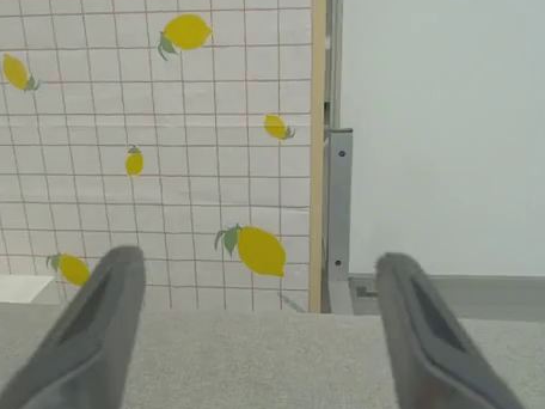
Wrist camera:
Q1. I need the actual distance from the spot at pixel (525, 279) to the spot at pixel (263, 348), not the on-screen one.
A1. 0.916 m

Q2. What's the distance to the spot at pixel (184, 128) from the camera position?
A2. 0.946 m

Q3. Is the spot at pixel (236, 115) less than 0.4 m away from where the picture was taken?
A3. No

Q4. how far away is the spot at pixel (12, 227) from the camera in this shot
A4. 1.032 m

